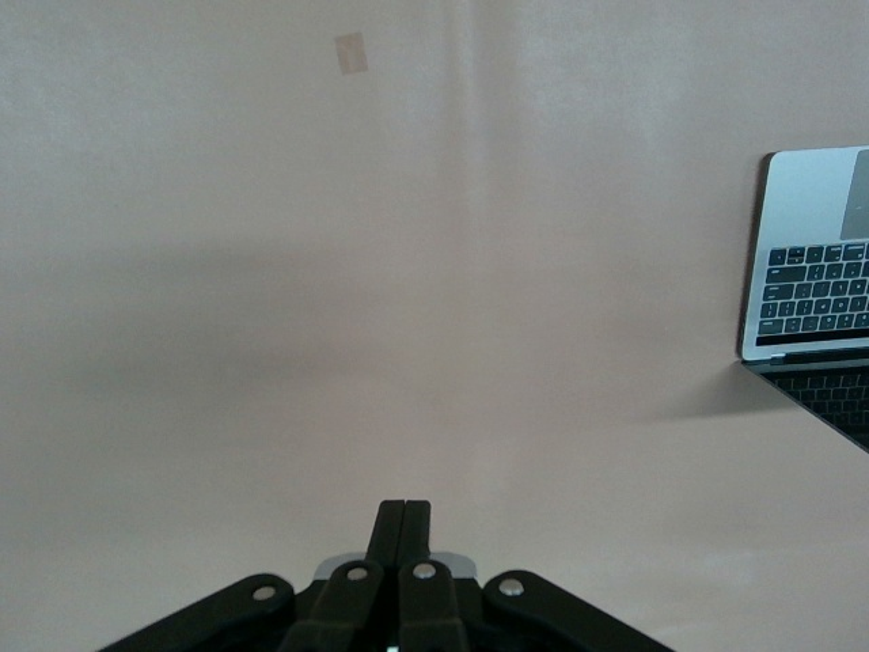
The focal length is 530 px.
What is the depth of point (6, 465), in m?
0.557
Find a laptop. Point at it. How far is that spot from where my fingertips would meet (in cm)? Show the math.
Where the fingertips would meet: pixel (405, 530), depth ~ 16.4 cm
Laptop: pixel (804, 340), depth ~ 55.1 cm
Ahead = object depth - fingertip depth = 55.1 - 16.4 = 38.7 cm
Right of the fingertips ~ 39.7 cm
Down from the fingertips ~ -5.3 cm
Straight-line distance = sqrt(ahead**2 + right**2 + down**2) = sqrt(38.7**2 + 39.7**2 + (-5.3)**2) = 55.7 cm
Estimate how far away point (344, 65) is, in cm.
44.8
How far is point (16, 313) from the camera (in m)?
0.504
